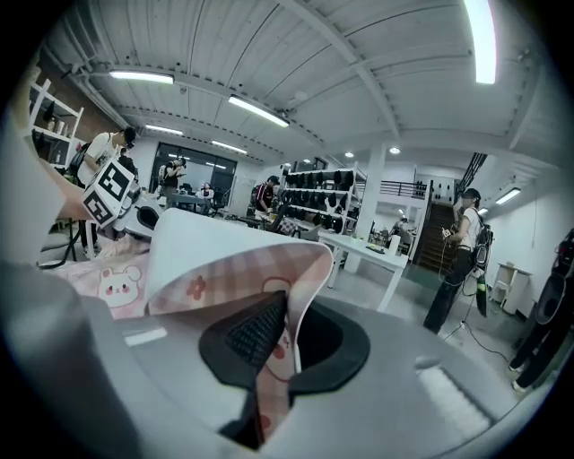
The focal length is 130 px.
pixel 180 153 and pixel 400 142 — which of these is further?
pixel 180 153

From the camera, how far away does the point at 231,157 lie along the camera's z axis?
476.6 centimetres

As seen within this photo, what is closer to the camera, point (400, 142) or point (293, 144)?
point (400, 142)

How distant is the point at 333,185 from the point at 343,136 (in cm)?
136.6

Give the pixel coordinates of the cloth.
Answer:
(274,345)

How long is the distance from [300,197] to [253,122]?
2244 mm

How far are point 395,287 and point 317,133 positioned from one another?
11.041ft

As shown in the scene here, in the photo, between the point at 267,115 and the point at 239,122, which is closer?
the point at 267,115

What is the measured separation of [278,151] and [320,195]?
3050 mm

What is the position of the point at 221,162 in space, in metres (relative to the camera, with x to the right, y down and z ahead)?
(-2.791, -2.527, 4.738)

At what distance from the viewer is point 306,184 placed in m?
3.080

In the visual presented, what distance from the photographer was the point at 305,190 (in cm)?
295.3

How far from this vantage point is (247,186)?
209.51 inches

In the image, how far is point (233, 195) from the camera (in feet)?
16.997

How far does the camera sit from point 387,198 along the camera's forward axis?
253.92 inches

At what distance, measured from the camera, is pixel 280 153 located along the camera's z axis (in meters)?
4.622

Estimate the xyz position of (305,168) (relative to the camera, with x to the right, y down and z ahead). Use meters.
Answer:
(0.685, -2.740, 6.061)

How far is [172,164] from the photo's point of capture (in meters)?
2.276
